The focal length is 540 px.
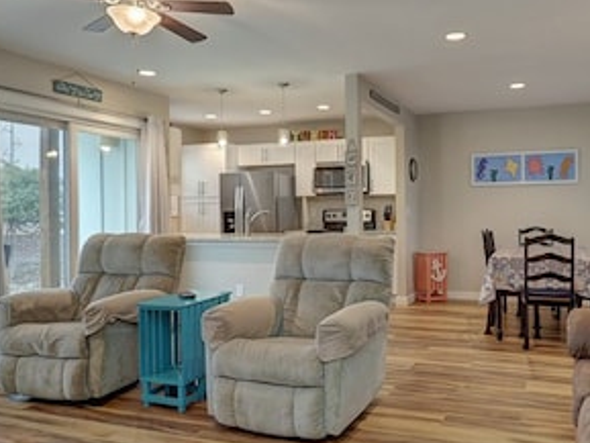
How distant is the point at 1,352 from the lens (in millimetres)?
3723

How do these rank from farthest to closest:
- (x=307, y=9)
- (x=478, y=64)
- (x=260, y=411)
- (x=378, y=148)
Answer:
(x=378, y=148)
(x=478, y=64)
(x=307, y=9)
(x=260, y=411)

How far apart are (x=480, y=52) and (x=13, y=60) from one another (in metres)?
3.91

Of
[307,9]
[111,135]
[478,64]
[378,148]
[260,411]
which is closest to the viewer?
[260,411]

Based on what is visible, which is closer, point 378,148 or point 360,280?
point 360,280

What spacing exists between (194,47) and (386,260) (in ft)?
8.24

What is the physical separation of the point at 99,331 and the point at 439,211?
5.05 metres

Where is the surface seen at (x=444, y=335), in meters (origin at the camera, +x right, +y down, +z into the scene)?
(1.47, 1.10, 5.05)

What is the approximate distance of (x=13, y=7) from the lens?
12.0 feet

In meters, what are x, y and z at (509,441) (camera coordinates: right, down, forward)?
(1.14, 1.15, 2.72)

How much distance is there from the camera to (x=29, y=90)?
4801 millimetres

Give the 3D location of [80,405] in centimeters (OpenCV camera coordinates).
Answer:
(-132, 116, 357)

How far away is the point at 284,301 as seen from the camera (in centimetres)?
345

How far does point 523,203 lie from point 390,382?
4.16 metres

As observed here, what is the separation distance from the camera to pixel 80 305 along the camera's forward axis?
13.5 feet

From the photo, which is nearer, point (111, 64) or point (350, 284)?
point (350, 284)

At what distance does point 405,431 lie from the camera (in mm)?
2903

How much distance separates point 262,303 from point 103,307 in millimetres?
1045

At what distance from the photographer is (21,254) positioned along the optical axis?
4.86m

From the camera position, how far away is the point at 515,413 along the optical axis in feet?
10.1

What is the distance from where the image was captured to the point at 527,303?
4637mm

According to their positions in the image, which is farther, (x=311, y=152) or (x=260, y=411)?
(x=311, y=152)

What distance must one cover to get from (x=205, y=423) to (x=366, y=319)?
111 centimetres
